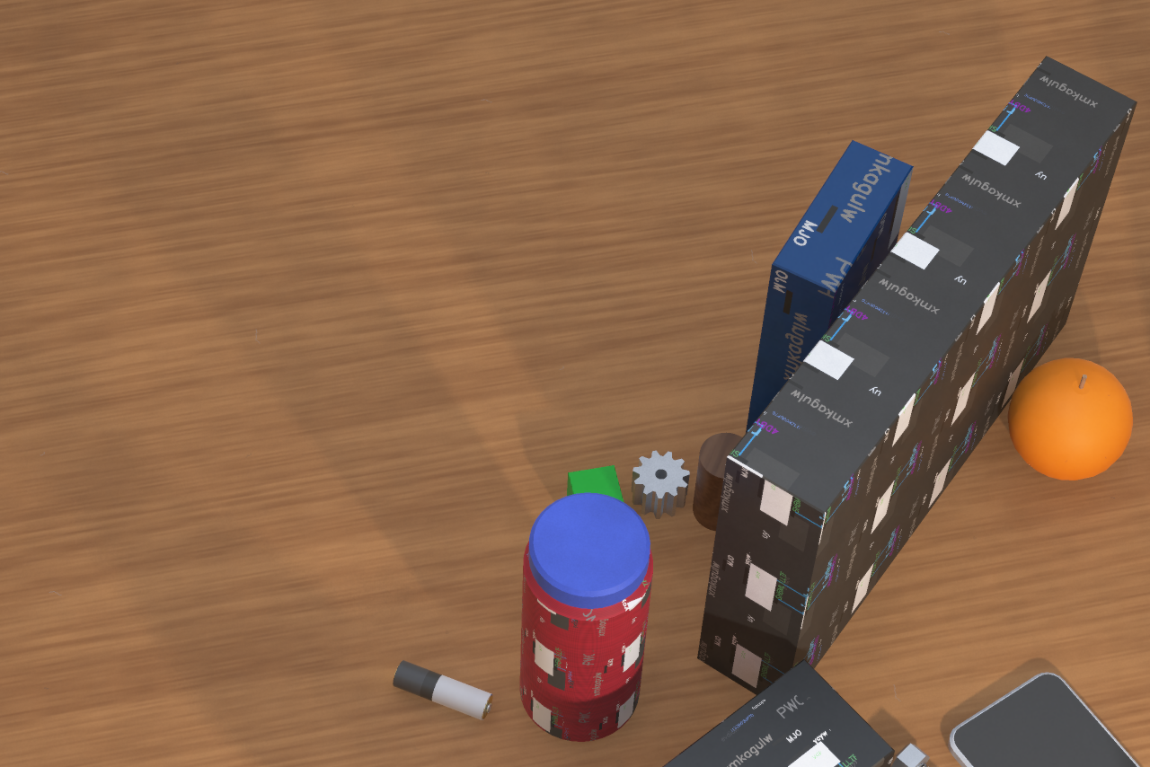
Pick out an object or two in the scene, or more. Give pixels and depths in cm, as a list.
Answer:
- battery (442, 690): 130.0 cm
- box (908, 379): 119.7 cm

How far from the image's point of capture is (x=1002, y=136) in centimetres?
128.3

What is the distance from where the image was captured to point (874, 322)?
47.84 inches

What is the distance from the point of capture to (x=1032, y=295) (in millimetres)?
1322

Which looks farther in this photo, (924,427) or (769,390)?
(769,390)

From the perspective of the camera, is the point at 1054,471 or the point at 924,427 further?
the point at 1054,471

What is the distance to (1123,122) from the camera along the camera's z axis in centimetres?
129.6

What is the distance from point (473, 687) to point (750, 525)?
0.623ft

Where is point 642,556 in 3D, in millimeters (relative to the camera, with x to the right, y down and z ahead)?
(32, 80, 1189)

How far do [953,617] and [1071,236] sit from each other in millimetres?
209

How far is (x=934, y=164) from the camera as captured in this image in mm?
1523

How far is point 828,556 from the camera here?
1210 mm

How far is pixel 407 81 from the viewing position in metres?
1.548

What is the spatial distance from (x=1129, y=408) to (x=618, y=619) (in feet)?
1.119

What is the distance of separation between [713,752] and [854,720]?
0.070m

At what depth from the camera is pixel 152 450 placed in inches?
54.80

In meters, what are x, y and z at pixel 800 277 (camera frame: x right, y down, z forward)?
(0.110, -0.052, 1.246)
